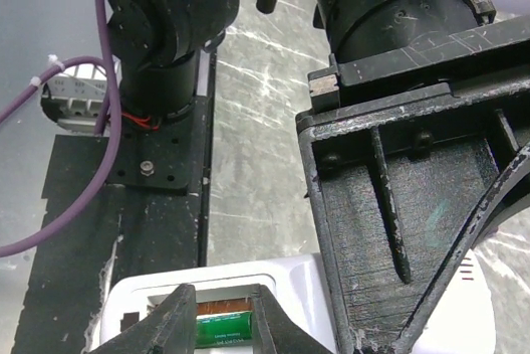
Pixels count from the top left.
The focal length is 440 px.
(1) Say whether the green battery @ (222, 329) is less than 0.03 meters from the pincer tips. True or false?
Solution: True.
